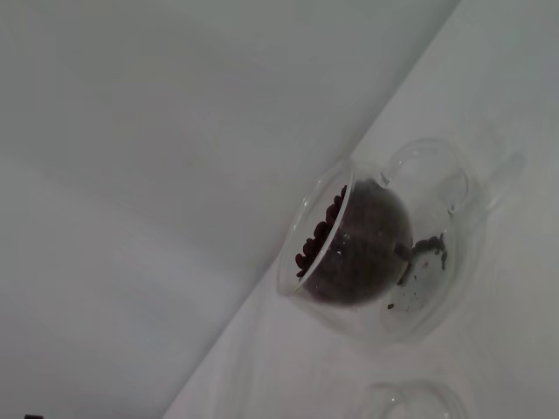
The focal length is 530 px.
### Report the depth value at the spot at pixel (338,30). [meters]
The depth is 0.508 meters.

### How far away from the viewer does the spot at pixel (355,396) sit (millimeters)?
It's roughly 320 millimeters from the lens.

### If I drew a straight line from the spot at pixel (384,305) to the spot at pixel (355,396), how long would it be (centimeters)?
Roughly 5.7 centimeters.

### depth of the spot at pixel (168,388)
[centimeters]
The spot at pixel (168,388) sits about 85.3 centimeters away.

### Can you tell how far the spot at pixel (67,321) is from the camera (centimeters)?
Somewhere near 78.2 centimeters.

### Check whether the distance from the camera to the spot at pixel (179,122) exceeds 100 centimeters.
No

